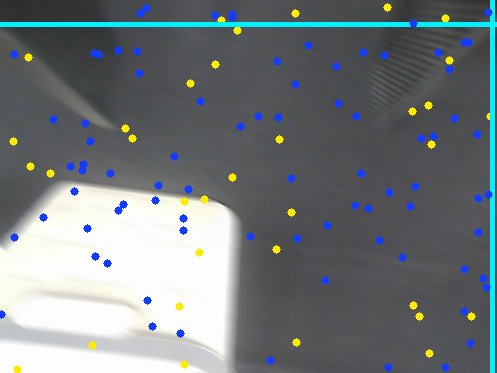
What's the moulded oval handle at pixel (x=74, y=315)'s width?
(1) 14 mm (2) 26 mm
(2)
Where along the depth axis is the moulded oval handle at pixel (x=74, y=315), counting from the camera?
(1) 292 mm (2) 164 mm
(1)
